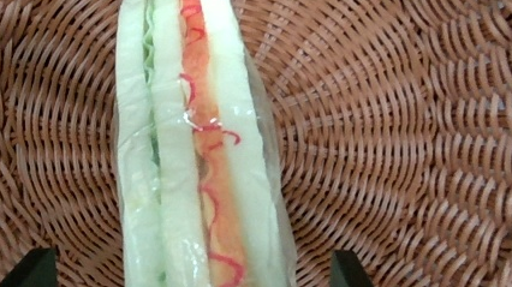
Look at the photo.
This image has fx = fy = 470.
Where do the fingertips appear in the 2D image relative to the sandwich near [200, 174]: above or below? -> below
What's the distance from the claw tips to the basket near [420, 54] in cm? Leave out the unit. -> 14.7
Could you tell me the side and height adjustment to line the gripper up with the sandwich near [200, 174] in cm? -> right: 0.2, up: 3.5
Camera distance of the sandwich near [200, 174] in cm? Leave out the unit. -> 14.4
